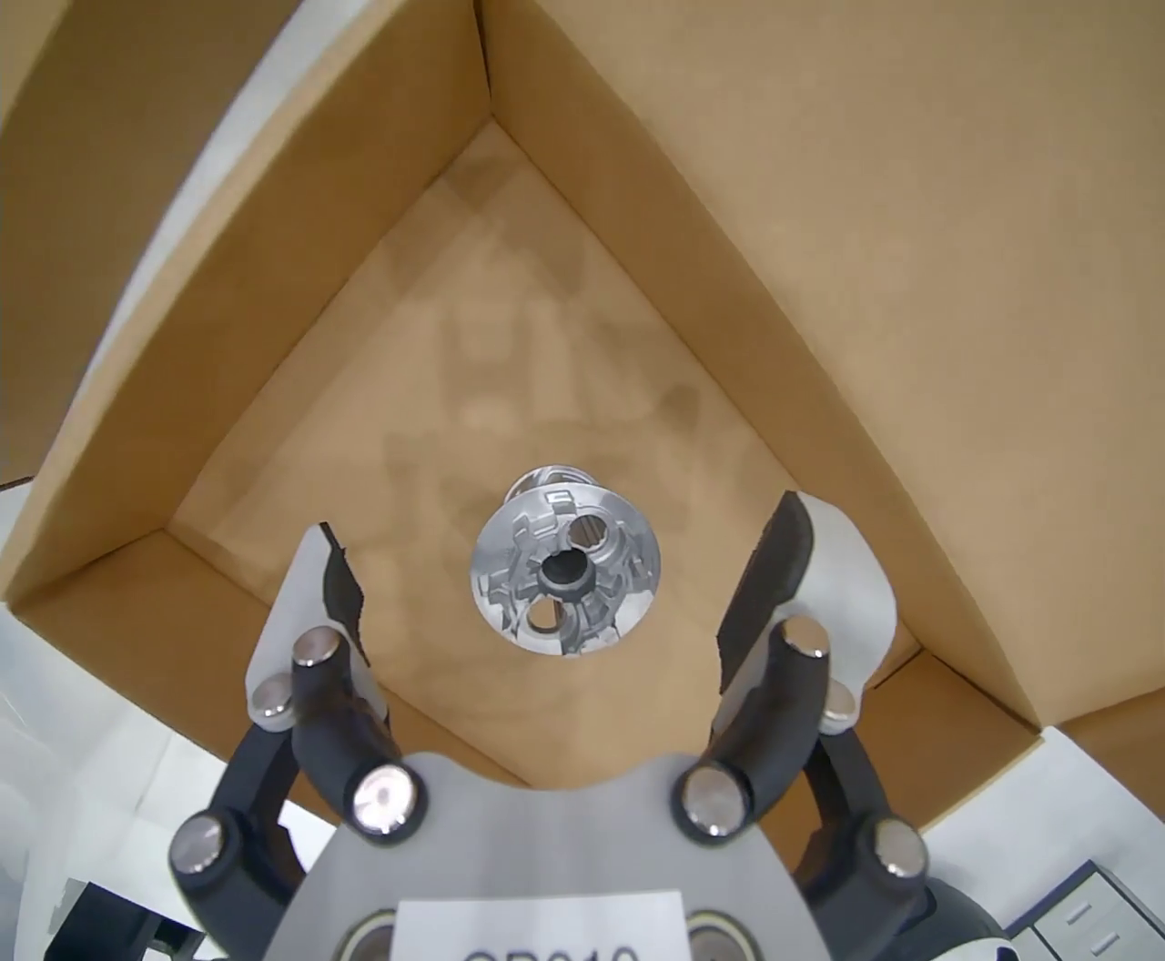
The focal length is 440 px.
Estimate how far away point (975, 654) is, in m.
0.162
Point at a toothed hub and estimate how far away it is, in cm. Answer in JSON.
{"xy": [564, 575], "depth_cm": 12.9}
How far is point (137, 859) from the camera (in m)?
0.244
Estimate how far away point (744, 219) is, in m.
0.094
